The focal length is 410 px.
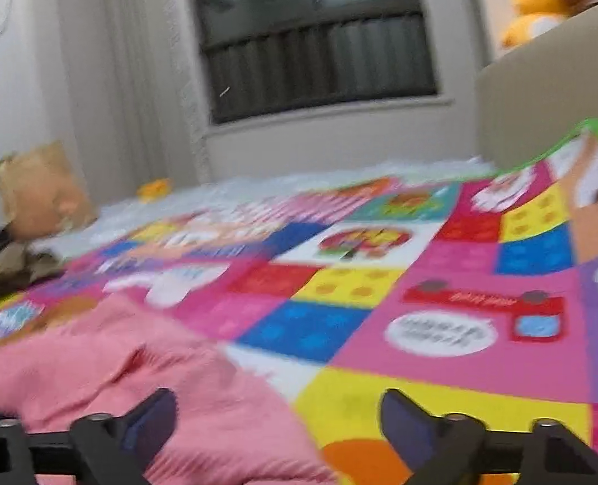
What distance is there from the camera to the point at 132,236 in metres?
0.926

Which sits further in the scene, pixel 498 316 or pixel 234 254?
pixel 234 254

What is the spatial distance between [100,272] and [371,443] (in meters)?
0.600

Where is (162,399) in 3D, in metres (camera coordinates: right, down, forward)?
(-0.040, 0.046, 0.113)

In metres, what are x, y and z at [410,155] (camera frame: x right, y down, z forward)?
(0.601, -0.483, 2.184)

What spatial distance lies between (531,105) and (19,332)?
0.945 m

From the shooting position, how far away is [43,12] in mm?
1732

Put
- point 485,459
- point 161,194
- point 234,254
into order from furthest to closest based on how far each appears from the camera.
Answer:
point 161,194
point 234,254
point 485,459

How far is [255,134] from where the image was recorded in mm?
2374

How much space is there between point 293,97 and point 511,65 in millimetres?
1685

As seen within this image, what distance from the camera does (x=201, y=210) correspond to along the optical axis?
1.067m

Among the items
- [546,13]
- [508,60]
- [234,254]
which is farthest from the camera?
[546,13]

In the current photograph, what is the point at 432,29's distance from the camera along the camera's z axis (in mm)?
1960

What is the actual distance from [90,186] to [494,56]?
81.04 inches

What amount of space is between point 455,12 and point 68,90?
83.22 inches

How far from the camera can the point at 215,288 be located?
19.07 inches

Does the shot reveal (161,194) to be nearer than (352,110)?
Yes

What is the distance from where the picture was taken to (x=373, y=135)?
7.264 feet

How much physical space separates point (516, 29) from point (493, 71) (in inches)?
10.92

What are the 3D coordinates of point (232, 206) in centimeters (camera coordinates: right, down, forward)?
(-16.4, -9.1, 102.9)

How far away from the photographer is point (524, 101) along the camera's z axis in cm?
75.1

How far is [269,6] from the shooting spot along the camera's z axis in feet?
7.286

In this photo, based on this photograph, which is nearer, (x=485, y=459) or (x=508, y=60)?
(x=485, y=459)
